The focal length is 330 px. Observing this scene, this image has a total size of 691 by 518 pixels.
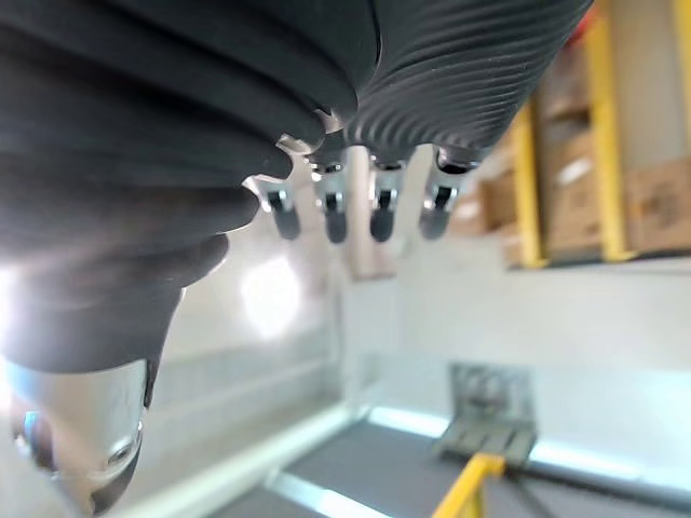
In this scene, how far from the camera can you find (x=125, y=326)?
7.7 cm

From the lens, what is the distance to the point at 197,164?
0.057 metres

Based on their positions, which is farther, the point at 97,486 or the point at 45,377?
the point at 97,486

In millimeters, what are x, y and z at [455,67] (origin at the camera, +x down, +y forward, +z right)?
(-42, 68, 24)

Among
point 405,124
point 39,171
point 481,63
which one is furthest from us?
point 405,124

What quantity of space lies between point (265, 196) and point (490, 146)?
139 mm

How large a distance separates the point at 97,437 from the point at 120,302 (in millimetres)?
51

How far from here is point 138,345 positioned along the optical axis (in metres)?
0.082

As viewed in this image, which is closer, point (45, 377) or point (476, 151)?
point (45, 377)

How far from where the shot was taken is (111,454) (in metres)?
0.106

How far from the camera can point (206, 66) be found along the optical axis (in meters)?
0.044

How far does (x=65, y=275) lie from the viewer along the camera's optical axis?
0.059 metres

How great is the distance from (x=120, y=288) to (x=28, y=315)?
0.83 inches

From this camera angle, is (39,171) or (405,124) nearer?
(39,171)

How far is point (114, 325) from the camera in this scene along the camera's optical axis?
2.97 inches

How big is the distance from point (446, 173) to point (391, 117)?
0.063 m

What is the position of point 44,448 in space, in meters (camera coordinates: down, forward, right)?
(0.050, 0.090, -0.082)

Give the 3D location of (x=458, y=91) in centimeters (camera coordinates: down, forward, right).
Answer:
(-4.3, 7.7, 2.9)

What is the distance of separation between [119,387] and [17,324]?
0.029 metres

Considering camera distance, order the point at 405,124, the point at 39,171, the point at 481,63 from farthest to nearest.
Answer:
1. the point at 405,124
2. the point at 481,63
3. the point at 39,171

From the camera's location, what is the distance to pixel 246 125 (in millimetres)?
57

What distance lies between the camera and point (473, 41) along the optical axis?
0.061 m

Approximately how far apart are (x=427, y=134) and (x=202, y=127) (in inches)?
3.00
